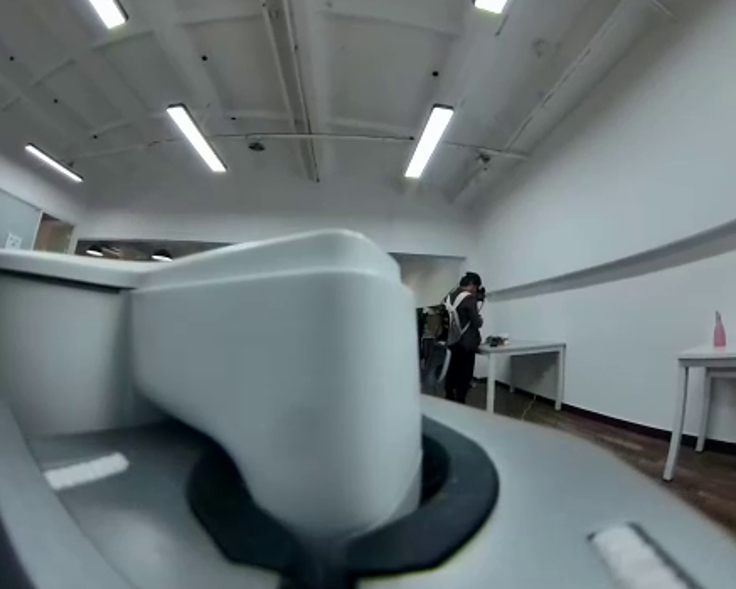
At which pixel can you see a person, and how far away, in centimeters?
(458, 335), 233 centimetres
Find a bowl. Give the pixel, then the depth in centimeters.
Bowl not found
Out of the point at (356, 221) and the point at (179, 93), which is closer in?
The point at (179, 93)
